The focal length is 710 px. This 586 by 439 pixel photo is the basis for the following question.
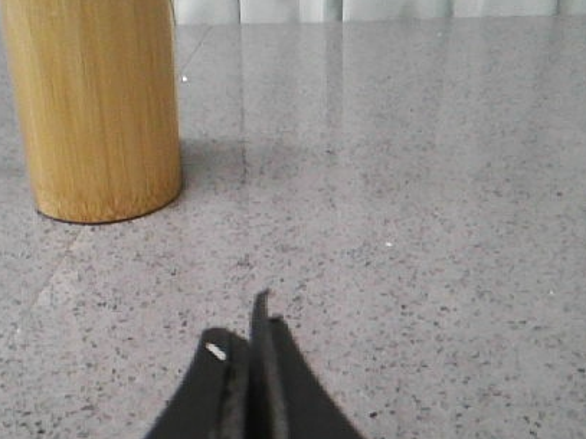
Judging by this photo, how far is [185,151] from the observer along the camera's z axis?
1.431ft

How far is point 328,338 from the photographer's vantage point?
10.57 inches

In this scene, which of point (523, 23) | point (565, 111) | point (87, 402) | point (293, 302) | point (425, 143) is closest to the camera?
point (87, 402)

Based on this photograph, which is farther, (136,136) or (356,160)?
(356,160)

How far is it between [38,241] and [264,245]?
110 mm

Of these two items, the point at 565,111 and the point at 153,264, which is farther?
the point at 565,111

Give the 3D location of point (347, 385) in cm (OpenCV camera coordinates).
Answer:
(1.8, 5.6, 24.6)

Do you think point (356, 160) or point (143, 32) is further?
point (356, 160)

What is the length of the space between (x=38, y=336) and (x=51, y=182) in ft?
0.32

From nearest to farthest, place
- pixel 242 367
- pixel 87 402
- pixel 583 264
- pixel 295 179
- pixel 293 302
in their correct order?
pixel 242 367
pixel 87 402
pixel 293 302
pixel 583 264
pixel 295 179

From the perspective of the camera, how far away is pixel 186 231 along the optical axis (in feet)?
1.12

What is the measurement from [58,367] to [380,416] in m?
0.12

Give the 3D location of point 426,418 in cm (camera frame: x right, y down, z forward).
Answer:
(4.2, 6.2, 23.3)

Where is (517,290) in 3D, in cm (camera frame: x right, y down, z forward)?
(9.0, 2.8, 29.7)

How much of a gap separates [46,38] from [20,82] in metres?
0.03

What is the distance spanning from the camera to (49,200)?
348 mm

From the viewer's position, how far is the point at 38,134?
332 mm

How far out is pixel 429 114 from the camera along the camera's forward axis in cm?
48.7

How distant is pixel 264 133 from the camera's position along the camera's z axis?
462 mm

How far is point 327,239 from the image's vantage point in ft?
1.10

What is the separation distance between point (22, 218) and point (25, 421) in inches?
5.97

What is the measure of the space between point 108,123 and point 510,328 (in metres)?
0.20

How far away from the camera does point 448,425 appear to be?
0.23 meters
